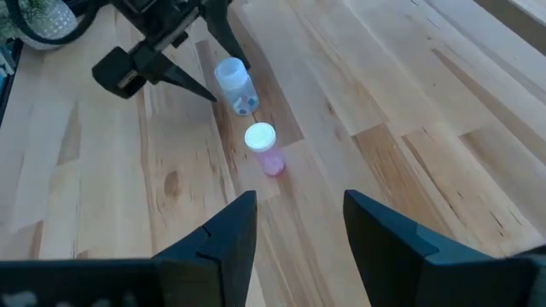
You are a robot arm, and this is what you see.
Depth estimate for pixel (169,133), please. In inches, please.
13.3 inches
Depth estimate for pixel (147,36), please. In inches, please.
10.6 inches
Depth estimate for pixel (411,188), please. In inches, please.
9.9 inches
Depth estimate for pixel (168,49), please. In inches, please.
16.6 inches
Depth estimate for pixel (425,49), please. In inches, please.
12.8 inches
Depth estimate for pixel (198,71), please. In inches, please.
15.2 inches
How much distance separates the camera from pixel (76,106) (inches)?
15.7 inches
Distance from pixel (168,49) to pixel (198,71) (inches)?
3.2 inches
